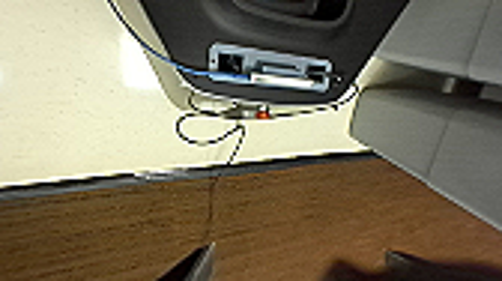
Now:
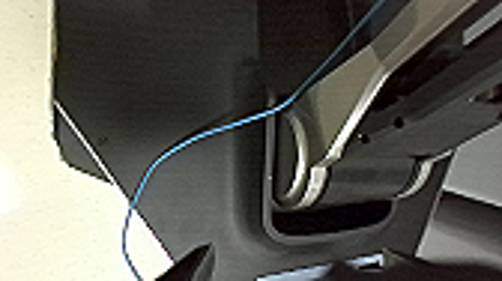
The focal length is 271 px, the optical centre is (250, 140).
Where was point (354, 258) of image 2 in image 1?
[305, 55]
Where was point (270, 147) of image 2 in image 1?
out of view
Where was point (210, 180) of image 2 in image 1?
out of view
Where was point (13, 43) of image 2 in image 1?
out of view
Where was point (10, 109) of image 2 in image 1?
out of view
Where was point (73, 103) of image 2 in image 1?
out of view
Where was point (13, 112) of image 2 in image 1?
out of view
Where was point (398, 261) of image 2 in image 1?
on the gripper
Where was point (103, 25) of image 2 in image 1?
out of view
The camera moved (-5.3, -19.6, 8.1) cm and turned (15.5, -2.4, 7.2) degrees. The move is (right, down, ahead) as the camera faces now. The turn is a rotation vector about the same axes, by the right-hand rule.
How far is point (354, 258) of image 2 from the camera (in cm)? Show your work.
In image 1: (305, 55)
Lens distortion: small
Corrected for the turn = (305, 55) rotated by (-15.5, 2.4, -7.2) degrees = (308, 124)
Shift in y = 124 - 258 = -134 px
Pixels from centre = 124 - 140 = -16 px
Depth = (focal length * move down - pixels from centre * move ahead) / shift = (271 * (-19.6) - (-16) * 8.1) / (-134) = (-5311.6 - (-129.6)) / (-134) = -5182 / (-134) = 38.7 cm
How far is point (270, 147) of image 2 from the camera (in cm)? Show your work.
In image 1: out of view, so can't triangulate
Depth by eye ≈ 30.4 cm
